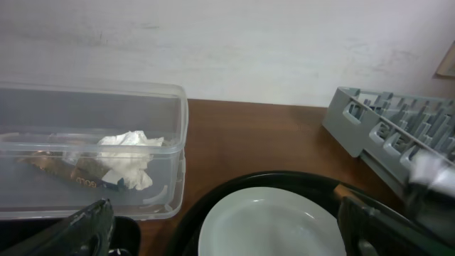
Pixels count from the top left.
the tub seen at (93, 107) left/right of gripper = left
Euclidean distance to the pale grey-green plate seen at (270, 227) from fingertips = 23.0 cm
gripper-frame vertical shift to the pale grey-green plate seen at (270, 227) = down by 17.3 cm
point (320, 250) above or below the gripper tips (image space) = below
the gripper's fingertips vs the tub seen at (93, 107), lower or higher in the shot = lower
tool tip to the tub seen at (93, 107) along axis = 29.6 cm
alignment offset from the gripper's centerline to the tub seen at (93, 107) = left by 22.9 cm, down by 6.7 cm
